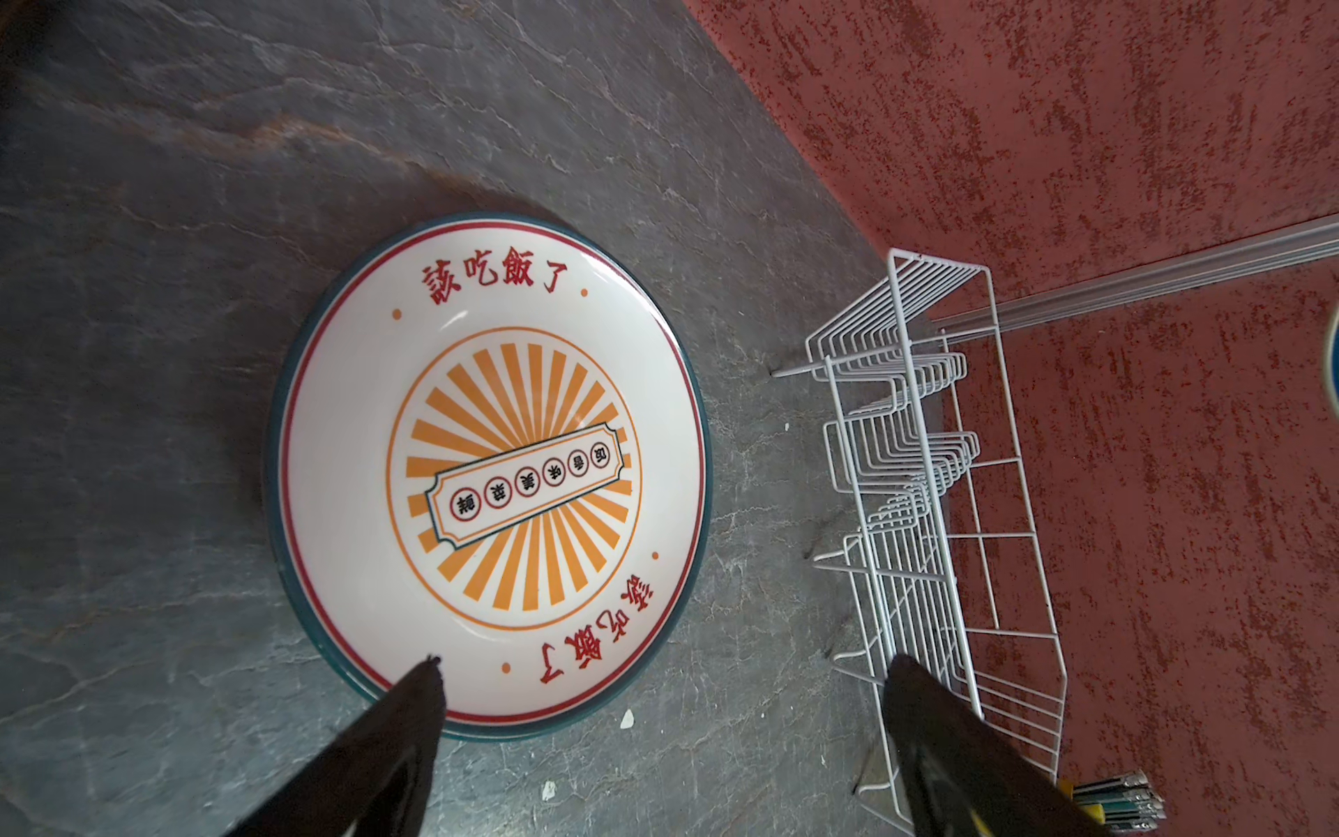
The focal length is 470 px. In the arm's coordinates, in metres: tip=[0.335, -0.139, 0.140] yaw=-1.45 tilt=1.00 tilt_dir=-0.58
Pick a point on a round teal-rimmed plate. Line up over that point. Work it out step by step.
Round teal-rimmed plate: at (490, 446)
Going straight down, the gripper lands at: (429, 618)
Error right in the image ≈ 0.019 m
Error up in the image ≈ 0.064 m
Image right, in the arm's axes = (cos(yaw), sin(yaw)) = (cos(-1.45), sin(-1.45)) = (0.121, -0.993)
Image up, in the arm's axes = (-sin(yaw), cos(yaw)) = (0.993, 0.121)
Move = error right × image right + error up × image up = 0.019 × (0.121, -0.993) + 0.064 × (0.993, 0.121) = (0.066, -0.011) m
Goal = tip + move = (0.335, -0.139) + (0.066, -0.011) = (0.401, -0.150) m
Distance to move = √(0.066² + (-0.011)²) = 0.067 m
Lined up before moving (within 0.02 m)? 0.067 ≥ 0.02, so no
